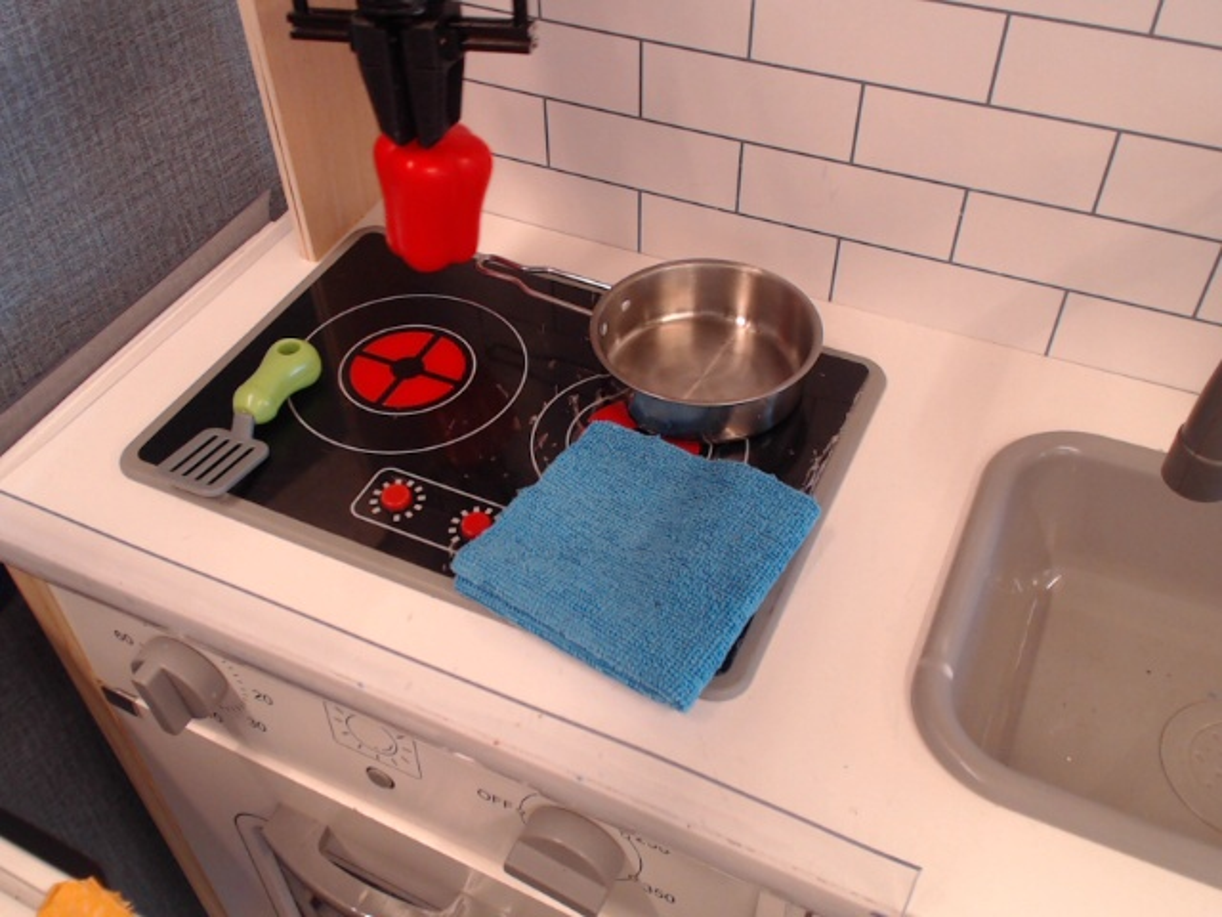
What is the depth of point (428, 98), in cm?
46.2
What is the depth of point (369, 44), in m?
0.454
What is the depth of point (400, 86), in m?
0.473
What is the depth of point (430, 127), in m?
0.470
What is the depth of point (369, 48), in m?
0.455
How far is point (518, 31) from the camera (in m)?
0.445
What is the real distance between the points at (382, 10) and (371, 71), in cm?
2.4
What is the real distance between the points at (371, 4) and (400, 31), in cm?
1.4
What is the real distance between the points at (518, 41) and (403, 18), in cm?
4.9
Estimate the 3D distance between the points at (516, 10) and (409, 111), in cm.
6.9
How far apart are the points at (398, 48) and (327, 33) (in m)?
0.029
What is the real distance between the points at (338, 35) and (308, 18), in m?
0.014
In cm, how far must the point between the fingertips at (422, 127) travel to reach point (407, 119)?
0.7
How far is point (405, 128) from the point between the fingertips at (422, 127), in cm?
0.7
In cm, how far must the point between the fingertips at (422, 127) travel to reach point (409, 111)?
0.8
